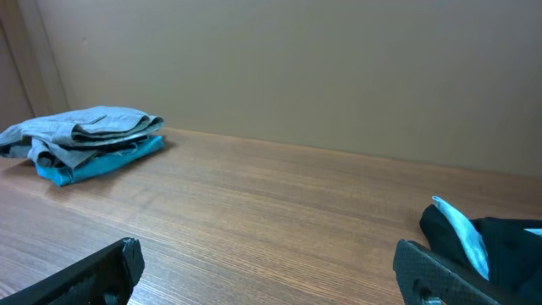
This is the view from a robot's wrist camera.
[request] You're trying to reach the black garment at column 512, row 244. Move left or right?
[reply] right
[request] fingertips to the black garment at column 512, row 244, forward component along the gripper's axis only? Answer in cm. No need to be exact.
[reply] 18
